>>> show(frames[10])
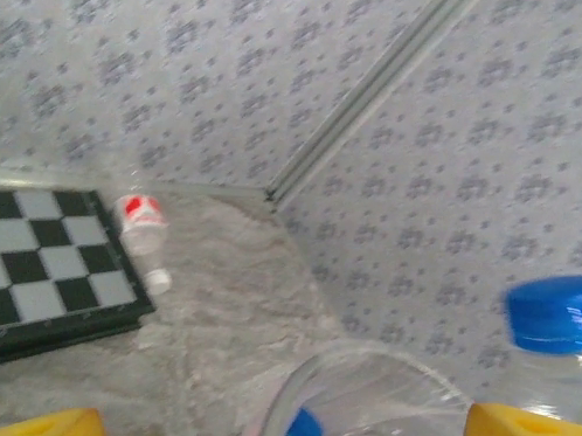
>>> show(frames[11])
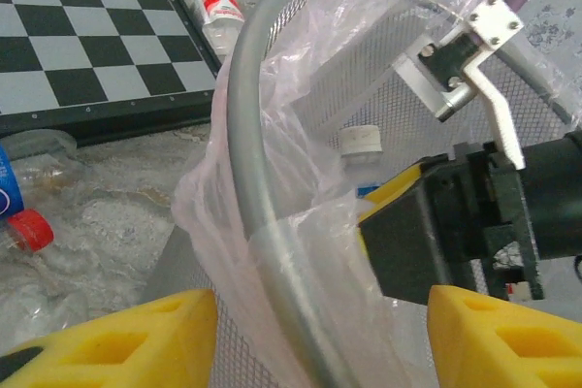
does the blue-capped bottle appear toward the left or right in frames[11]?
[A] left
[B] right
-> A
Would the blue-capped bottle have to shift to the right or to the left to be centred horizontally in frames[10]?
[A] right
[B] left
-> B
